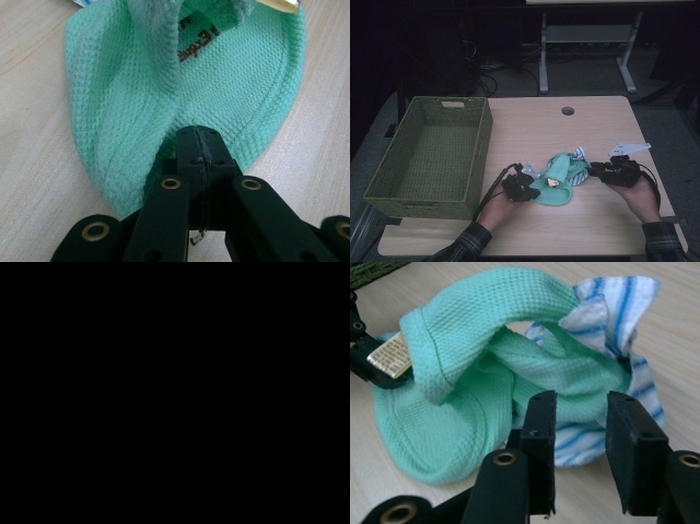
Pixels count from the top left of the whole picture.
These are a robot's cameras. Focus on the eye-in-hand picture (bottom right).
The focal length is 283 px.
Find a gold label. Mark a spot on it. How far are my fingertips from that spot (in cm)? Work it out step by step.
Where the fingertips would meet: pixel (575, 409), depth ~ 11.2 cm
Gold label: pixel (390, 357), depth ~ 20.5 cm
Forward = object depth - fingertip depth = 20.5 - 11.2 = 9.3 cm
Right of the fingertips ~ -12.7 cm
Down from the fingertips ~ -3.2 cm
Straight-line distance = sqrt(forward**2 + right**2 + down**2) = sqrt(9.3**2 + (-12.7)**2 + (-3.2)**2) = 16.1 cm
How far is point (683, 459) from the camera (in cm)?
6.7
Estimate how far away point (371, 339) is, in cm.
20.9
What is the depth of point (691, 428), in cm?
18.0
